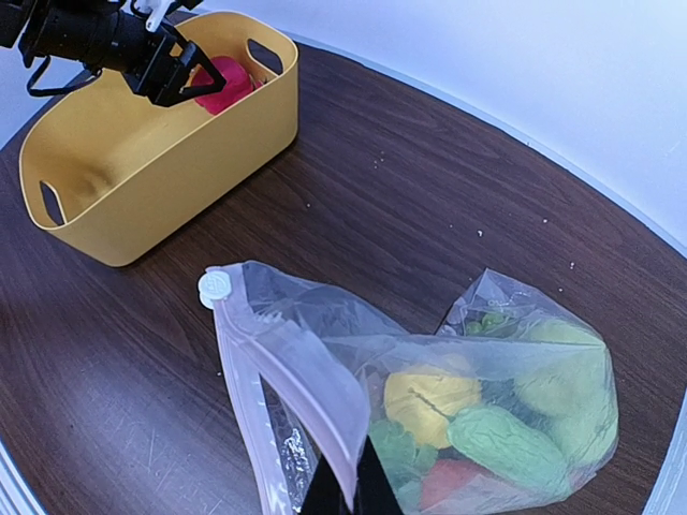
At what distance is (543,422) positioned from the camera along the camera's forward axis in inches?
10.48

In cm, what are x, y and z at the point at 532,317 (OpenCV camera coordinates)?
(17.5, 5.9, 31.4)

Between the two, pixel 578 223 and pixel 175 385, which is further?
pixel 578 223

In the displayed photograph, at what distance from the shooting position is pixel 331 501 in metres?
0.061

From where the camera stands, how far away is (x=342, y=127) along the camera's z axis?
42.7 centimetres

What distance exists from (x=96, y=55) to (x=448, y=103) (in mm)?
415

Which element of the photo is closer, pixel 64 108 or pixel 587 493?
pixel 587 493

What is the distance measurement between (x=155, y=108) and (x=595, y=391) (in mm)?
616

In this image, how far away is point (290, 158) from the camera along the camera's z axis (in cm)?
40.6

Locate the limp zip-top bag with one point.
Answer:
(323,366)

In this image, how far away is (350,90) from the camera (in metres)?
0.456

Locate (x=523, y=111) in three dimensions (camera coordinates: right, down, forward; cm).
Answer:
(22.8, -18.9, 41.4)

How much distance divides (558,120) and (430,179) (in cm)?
19.6

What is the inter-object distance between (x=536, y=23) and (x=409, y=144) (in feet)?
0.701

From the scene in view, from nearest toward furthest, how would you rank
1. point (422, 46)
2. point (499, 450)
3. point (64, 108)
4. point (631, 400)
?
point (499, 450)
point (631, 400)
point (64, 108)
point (422, 46)

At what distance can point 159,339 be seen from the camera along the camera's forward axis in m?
0.317

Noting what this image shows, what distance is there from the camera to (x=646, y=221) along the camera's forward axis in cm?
38.3

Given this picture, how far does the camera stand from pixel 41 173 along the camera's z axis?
301 millimetres
